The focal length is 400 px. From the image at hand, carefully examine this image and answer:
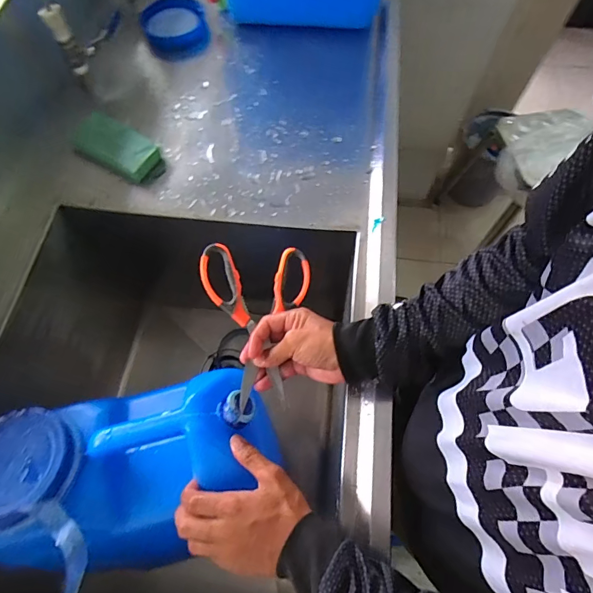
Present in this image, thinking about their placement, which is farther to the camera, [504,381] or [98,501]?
[98,501]

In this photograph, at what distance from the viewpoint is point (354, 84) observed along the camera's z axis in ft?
2.28

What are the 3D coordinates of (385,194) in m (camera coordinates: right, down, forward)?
(0.134, -0.154, 0.601)

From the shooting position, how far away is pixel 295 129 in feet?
2.21

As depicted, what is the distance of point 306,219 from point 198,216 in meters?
0.16

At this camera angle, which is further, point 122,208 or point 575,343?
point 122,208

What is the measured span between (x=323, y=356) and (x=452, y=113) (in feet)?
4.88

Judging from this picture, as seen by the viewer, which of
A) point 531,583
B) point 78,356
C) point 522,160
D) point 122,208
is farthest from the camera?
point 522,160

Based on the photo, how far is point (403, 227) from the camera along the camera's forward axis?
1.64 metres

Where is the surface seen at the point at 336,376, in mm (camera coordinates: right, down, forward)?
(43, 85, 430)

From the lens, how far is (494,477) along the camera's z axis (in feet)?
0.90

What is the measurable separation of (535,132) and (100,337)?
1407 millimetres

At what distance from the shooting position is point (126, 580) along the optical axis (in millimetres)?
711

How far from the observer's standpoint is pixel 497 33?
4.136 ft

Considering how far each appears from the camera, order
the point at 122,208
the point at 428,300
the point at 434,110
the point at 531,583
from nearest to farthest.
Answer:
the point at 531,583, the point at 428,300, the point at 122,208, the point at 434,110

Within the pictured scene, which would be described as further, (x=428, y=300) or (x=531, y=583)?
(x=428, y=300)

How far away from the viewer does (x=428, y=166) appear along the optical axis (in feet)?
5.61

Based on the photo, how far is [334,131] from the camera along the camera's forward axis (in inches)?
26.22

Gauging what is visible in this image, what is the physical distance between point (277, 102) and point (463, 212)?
3.966ft

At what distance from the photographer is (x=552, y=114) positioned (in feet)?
4.16

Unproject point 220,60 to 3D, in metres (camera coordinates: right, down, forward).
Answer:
(-0.143, -0.445, 0.744)

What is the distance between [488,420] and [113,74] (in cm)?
86.3

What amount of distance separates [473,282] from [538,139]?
111.7cm
